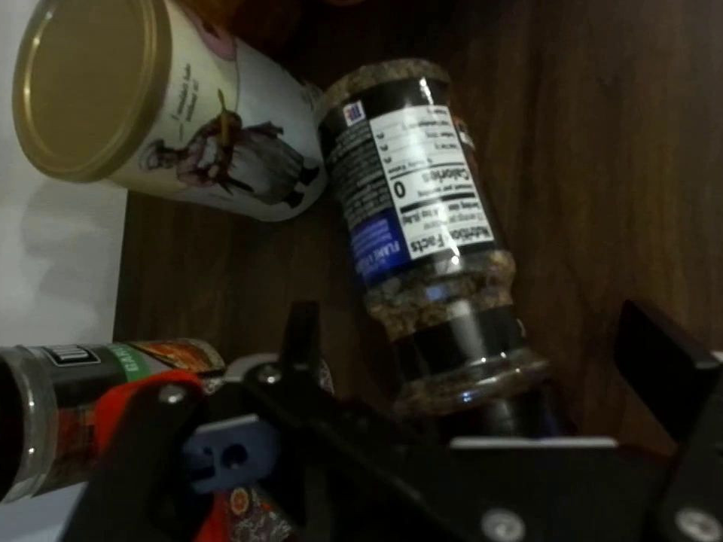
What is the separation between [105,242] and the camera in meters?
0.412

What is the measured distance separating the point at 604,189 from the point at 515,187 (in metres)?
0.031

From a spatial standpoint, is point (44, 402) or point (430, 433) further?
point (44, 402)

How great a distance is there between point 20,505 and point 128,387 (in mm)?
270

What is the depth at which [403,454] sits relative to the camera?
85mm

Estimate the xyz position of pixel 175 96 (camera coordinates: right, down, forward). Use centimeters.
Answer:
(-5.5, -5.1, 16.4)

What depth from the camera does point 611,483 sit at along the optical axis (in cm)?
8.7

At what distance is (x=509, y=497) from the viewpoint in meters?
0.074

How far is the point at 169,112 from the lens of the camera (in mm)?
165

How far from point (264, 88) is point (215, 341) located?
131mm

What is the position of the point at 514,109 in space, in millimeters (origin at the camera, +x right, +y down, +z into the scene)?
(57, -61, 206)

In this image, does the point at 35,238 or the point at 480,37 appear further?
the point at 35,238

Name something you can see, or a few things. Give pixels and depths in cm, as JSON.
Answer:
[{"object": "legible nutrition label", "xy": [431, 174], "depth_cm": 16.9}, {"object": "gold-lidded tin", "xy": [245, 135], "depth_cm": 19.1}, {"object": "black-capped shaker", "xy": [38, 415], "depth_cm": 18.6}]

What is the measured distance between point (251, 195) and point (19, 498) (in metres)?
0.133

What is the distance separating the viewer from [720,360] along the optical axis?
0.411ft

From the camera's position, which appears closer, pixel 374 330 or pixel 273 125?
pixel 273 125

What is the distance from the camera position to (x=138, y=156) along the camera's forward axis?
6.60 inches

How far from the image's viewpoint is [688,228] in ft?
0.574
